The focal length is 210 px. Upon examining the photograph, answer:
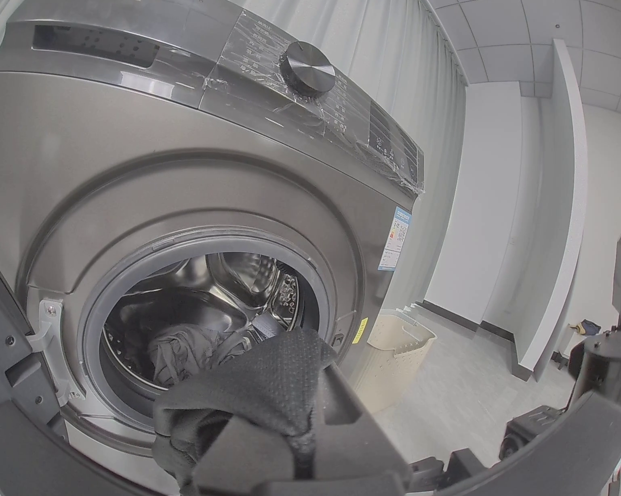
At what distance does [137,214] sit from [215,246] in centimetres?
7.4

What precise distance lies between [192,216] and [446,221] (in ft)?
8.324

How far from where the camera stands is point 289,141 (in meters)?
0.187

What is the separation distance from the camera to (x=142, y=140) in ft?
0.385

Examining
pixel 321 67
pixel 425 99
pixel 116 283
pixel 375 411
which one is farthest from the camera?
pixel 425 99

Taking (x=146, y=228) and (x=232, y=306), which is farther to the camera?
(x=232, y=306)

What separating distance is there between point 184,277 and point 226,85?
0.426m

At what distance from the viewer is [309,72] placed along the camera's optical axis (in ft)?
0.524

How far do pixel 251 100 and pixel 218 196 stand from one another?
0.091m

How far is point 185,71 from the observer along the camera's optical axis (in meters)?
0.113

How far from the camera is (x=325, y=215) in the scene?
0.829 ft

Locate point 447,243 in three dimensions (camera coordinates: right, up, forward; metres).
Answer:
(1.570, 0.038, 2.165)

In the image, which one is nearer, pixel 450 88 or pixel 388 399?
pixel 388 399

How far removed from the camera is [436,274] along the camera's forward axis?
223.7cm

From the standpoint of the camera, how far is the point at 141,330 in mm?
398

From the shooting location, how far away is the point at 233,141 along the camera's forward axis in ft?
0.521

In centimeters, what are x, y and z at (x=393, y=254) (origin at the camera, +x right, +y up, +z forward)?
(15.3, -1.3, 37.3)
